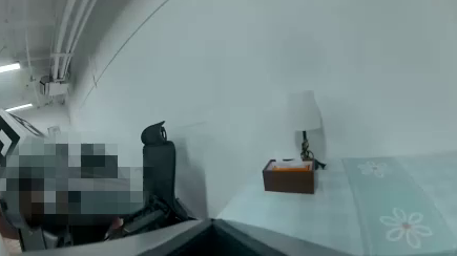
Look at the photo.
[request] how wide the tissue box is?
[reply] 13.3 centimetres.
